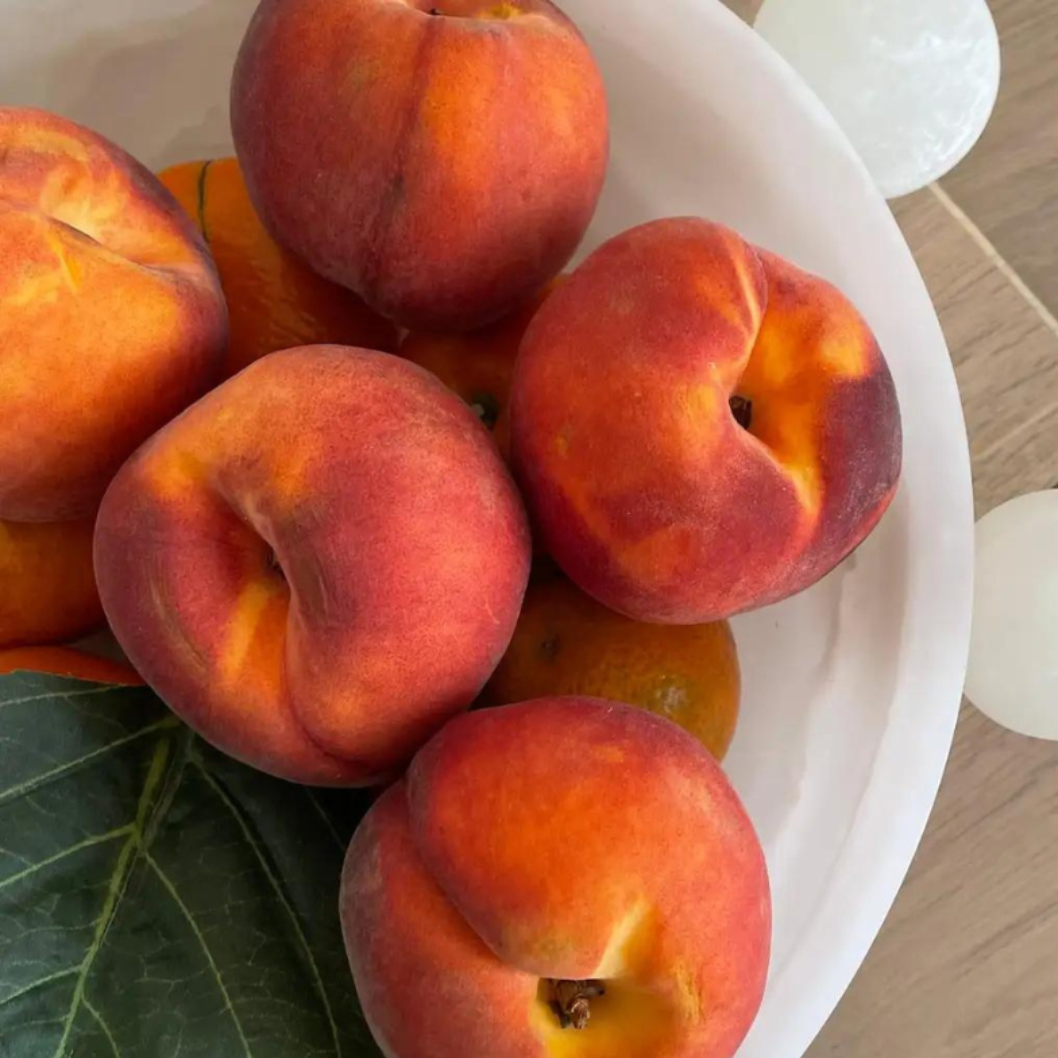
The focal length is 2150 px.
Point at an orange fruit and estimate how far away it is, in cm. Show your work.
Location: (621, 661)
Opposite edges: (513, 636), (738, 694)
Size in the image = sqrt((738 - 513)^2 + (694 - 636)^2) = 232 px
Physical size: about 4.1 cm
Distance = focal length * physical size / size in the image = 2150 * 4.1 / 232 = 38.0 cm
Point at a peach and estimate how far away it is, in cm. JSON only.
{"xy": [559, 922], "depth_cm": 32.7}
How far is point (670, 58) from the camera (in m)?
0.398
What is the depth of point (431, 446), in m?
0.339
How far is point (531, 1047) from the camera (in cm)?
33.7
